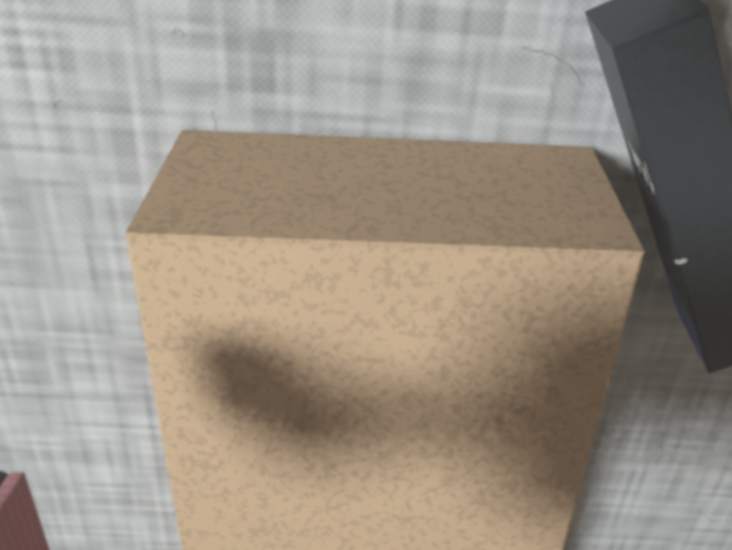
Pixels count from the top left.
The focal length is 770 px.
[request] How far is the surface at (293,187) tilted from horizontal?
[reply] Around 90°.
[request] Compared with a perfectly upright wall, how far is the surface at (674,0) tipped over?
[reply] Around 0°.
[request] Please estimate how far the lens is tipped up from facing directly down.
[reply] Around 35°.
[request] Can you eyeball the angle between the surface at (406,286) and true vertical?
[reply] Around 90°.
